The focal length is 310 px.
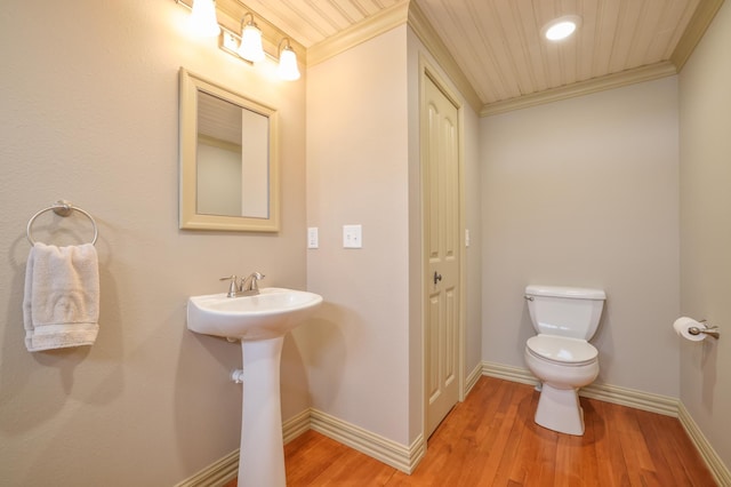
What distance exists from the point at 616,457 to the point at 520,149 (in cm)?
202

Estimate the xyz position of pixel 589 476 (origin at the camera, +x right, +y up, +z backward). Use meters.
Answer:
(1.05, -1.08, -1.43)

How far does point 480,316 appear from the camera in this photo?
8.34 feet

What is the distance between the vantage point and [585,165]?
218 cm

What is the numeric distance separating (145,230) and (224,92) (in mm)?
727

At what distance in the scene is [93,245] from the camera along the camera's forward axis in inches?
39.9

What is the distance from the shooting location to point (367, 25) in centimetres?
156

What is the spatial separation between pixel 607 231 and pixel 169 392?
2.69 m

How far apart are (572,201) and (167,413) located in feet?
8.80

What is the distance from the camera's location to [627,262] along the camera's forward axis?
2.05m

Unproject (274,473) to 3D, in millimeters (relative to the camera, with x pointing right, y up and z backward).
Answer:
(-370, -938, -1250)

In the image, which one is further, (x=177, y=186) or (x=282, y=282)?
(x=282, y=282)

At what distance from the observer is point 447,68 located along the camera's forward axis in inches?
74.7

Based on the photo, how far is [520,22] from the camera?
5.18 feet

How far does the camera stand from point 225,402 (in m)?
1.43

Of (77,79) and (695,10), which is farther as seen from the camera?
(695,10)

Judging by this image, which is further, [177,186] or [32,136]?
[177,186]

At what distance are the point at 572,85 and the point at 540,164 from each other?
562 millimetres

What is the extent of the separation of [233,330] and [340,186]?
3.01ft

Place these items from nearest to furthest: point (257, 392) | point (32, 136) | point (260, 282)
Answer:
1. point (32, 136)
2. point (257, 392)
3. point (260, 282)

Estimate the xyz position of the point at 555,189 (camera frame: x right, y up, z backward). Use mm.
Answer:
(1410, 402, -2273)

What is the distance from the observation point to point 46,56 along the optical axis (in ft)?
3.18

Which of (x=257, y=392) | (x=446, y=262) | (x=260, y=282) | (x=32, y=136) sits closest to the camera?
(x=32, y=136)
